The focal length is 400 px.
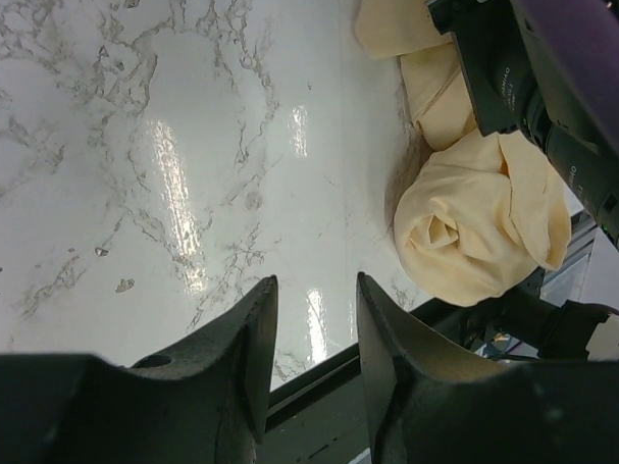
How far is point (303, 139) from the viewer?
0.276 metres

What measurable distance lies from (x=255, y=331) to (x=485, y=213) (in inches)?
10.83

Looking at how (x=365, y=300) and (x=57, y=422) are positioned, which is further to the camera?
(x=365, y=300)

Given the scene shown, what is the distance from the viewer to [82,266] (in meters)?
0.217

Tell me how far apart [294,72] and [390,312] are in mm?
196

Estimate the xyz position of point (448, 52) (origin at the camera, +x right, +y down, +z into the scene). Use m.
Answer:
(0.098, -0.127, 0.280)

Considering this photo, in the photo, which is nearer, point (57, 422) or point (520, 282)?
point (57, 422)

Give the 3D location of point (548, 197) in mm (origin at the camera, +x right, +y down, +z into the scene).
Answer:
(224, -32, 366)

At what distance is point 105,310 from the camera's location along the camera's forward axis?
231 millimetres

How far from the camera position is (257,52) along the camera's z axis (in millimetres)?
237

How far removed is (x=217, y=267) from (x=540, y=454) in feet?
0.816

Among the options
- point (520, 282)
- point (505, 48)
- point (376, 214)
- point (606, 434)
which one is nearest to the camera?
point (606, 434)

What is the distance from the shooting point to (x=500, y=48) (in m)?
0.174

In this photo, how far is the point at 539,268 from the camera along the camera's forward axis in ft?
1.890

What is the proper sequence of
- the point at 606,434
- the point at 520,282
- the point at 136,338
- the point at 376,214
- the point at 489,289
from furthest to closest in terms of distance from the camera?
the point at 520,282 → the point at 489,289 → the point at 376,214 → the point at 136,338 → the point at 606,434

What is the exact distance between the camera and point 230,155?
0.248 m

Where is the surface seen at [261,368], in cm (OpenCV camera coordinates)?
(-1.3, 3.6, 10.6)

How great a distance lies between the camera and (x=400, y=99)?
0.318 meters

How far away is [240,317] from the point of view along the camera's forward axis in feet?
0.334

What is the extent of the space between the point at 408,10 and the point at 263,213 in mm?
164

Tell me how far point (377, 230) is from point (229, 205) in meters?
0.145

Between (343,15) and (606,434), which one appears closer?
(606,434)

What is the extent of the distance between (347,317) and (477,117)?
213 millimetres
